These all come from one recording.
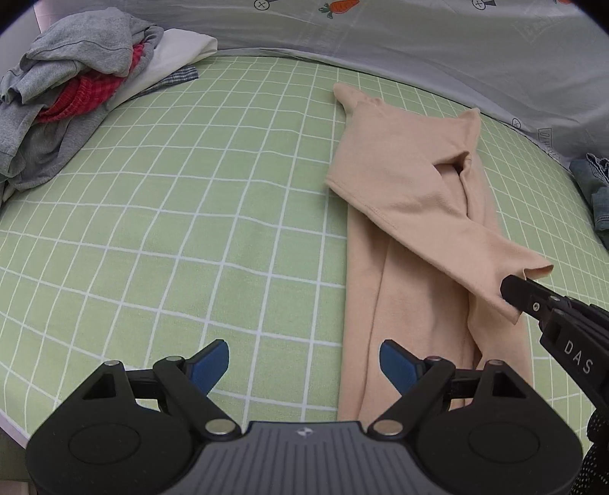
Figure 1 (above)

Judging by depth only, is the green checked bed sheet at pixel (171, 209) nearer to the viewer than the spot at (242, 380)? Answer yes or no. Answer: No
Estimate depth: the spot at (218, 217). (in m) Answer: That's 0.235 m.
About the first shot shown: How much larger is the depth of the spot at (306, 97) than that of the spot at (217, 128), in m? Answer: About 0.053 m.
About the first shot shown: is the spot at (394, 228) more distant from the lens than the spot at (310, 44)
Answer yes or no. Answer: No
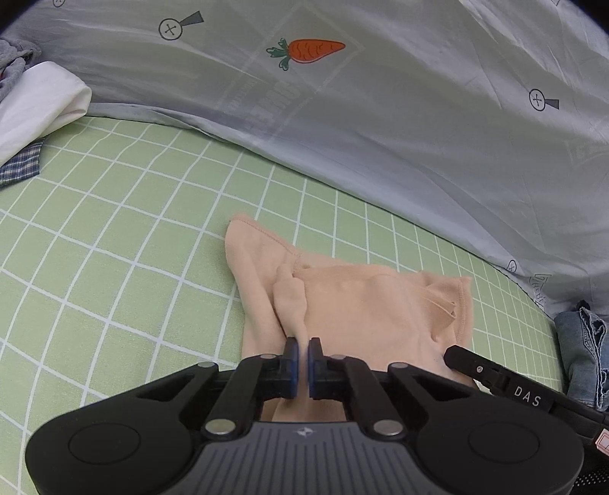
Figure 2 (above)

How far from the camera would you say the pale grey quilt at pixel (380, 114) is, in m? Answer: Somewhere near 0.267 m.
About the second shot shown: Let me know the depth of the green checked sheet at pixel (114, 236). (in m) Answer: Roughly 0.179 m.
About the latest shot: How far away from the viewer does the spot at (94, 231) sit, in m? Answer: 0.172 m from the camera.
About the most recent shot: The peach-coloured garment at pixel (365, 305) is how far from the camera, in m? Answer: The peach-coloured garment at pixel (365, 305) sits about 0.195 m away.
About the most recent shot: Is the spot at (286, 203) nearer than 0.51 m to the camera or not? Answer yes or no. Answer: Yes
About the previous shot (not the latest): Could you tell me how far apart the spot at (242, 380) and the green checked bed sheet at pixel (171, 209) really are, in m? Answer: Estimated: 0.161 m.
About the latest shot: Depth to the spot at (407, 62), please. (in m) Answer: Close to 0.206 m.
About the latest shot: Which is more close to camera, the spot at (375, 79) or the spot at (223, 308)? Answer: The spot at (223, 308) is nearer the lens.
